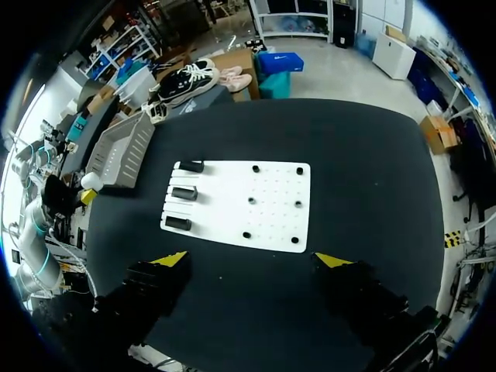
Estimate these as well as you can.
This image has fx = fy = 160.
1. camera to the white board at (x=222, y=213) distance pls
Approx. 29.5 centimetres.
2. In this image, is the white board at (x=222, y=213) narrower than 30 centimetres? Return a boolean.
True
